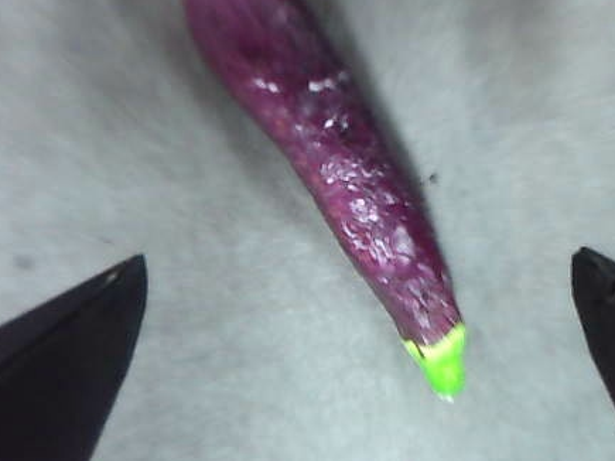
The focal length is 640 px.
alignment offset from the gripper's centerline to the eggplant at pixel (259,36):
left: 3.1 cm, then up: 3.4 cm
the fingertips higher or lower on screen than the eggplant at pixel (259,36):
lower
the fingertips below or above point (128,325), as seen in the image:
above
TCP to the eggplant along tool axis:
7.8 cm
